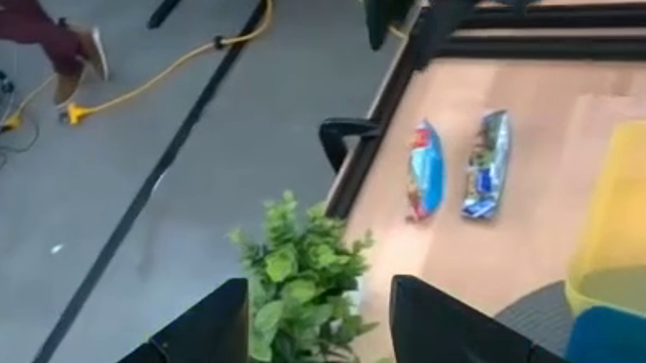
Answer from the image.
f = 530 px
Prompt: How far away from the viewer does the potted plant located at (305, 314) sit in m?
Response: 0.42

Prompt: From this vantage point, how far off is point (630, 84) in m?
Response: 0.62

Prompt: Which is nearer to us in this shot, point (110, 115) or point (228, 260)?
Response: point (228, 260)

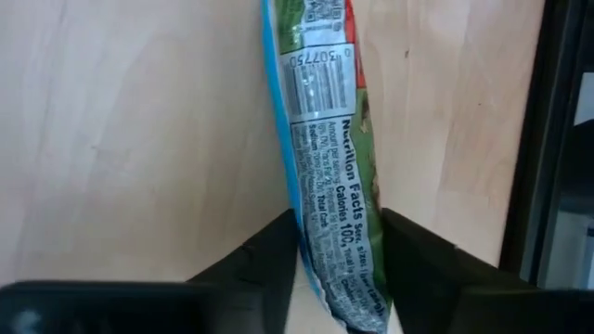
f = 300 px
Prompt: How far away from the viewer does the granola bar located at (324, 139) sit in m?
Response: 0.07

Prompt: From this vantage point, how far off is point (107, 142) in m?
Response: 0.08

Prompt: Which is nearer to us in this shot, point (404, 153) or the black frame rail located at (544, 139)?
Response: point (404, 153)

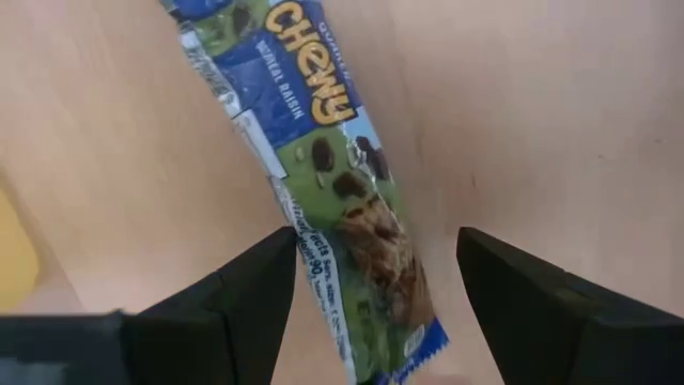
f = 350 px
Prompt: How far away from the viewer does point (237, 22) sit in m?
Response: 0.08

Prompt: From this vantage point, how far off is the blue-and-green wrapped granola bar located at (320, 160) in m?
Response: 0.09

Prompt: Which is nearer to us in this shot, point (276, 44) or point (136, 94)?
Response: point (276, 44)

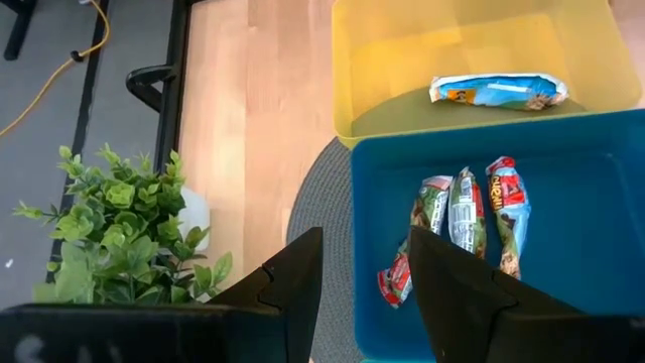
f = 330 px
Prompt: How far away from the viewer does point (75, 100) sit in m?
Response: 1.91

Prompt: From this vantage point, how far off is the blue bin located at (564, 282) in m?
Response: 0.29

Prompt: Which is nearer to us in this shot, point (61, 43) or point (601, 44)?
Response: point (601, 44)

